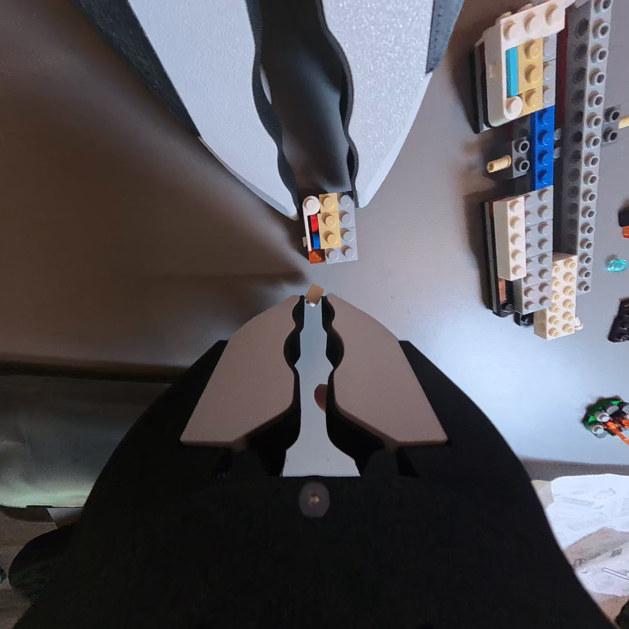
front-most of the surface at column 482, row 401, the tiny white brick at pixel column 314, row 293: The tiny white brick at pixel column 314, row 293.
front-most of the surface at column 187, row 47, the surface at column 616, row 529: The surface at column 187, row 47.
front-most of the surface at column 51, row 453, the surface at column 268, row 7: The surface at column 268, row 7.
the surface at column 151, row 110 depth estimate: 0.120 metres.
